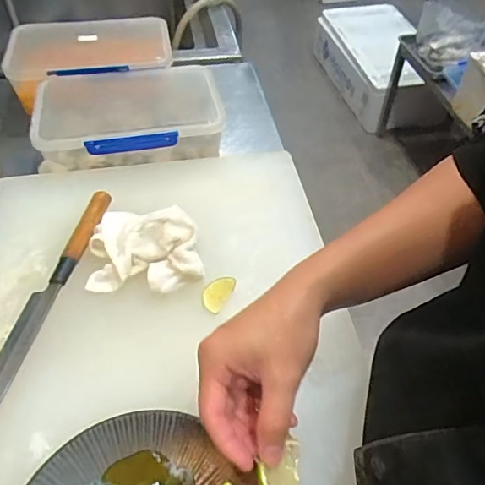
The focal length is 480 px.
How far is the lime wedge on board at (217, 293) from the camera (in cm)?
50.7
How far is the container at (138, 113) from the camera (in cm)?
68.2
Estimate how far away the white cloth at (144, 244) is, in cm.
53.0
